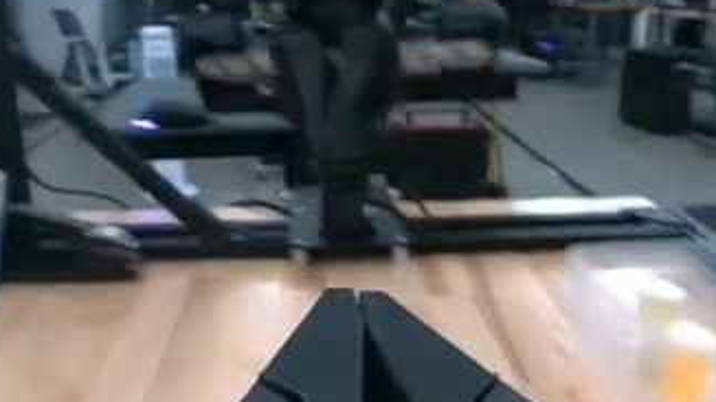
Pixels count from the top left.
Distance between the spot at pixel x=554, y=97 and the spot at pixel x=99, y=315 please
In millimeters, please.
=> 5185 mm
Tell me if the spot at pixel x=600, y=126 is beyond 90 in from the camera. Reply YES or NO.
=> YES
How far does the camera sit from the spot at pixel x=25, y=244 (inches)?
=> 28.1 in
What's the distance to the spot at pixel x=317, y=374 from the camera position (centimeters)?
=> 7.6 cm
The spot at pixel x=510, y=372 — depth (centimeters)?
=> 55.8 cm
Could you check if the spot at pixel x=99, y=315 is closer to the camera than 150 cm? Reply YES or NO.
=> YES
